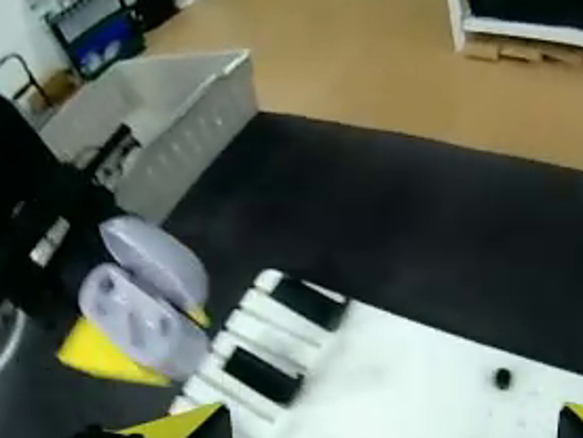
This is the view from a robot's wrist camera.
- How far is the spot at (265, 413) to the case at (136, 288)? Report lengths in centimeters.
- approx 16.9 cm
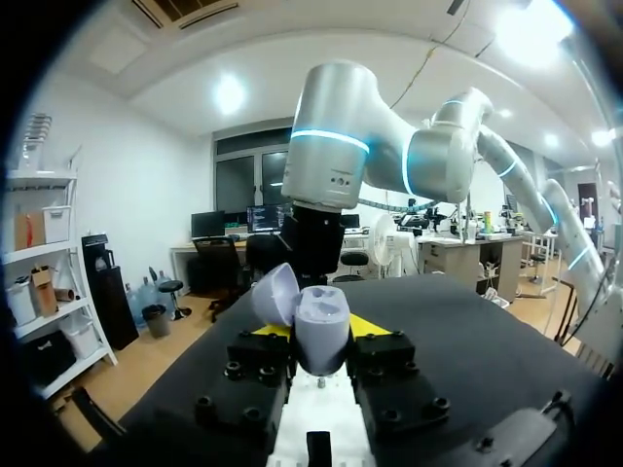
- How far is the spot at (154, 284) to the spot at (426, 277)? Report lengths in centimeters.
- approx 239.2 cm
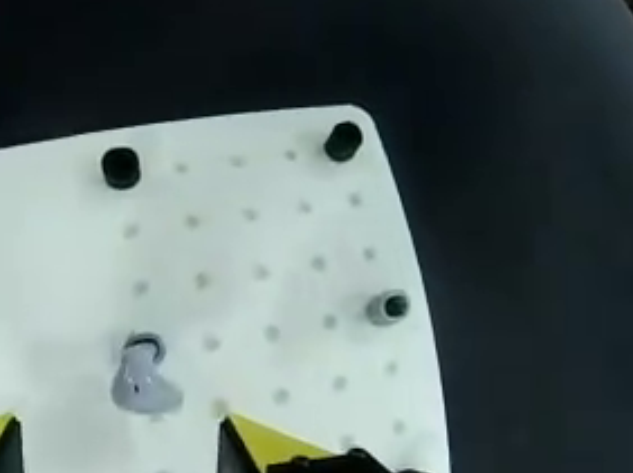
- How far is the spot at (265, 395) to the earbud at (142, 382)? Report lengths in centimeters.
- approx 4.8 cm
